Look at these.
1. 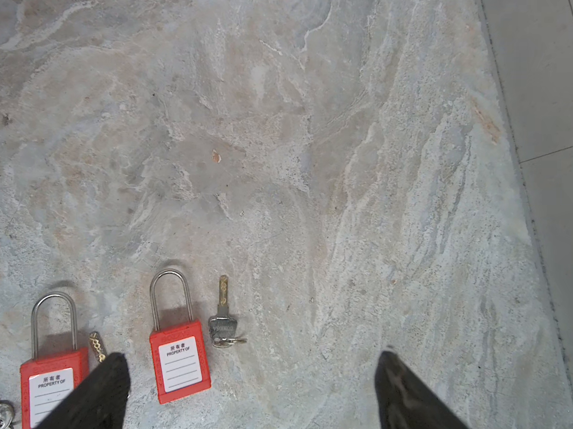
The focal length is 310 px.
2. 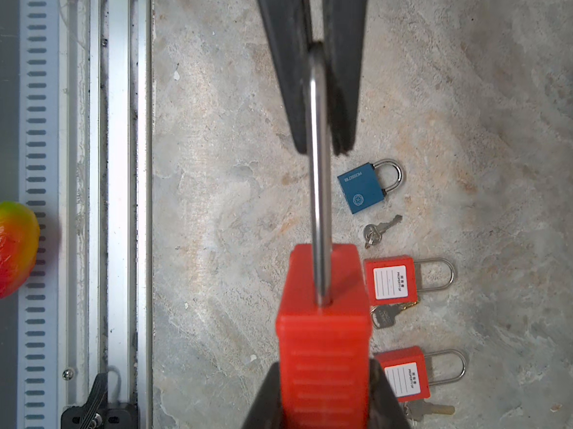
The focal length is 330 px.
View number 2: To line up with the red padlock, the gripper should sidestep right.
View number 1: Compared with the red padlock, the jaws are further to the right in the image.
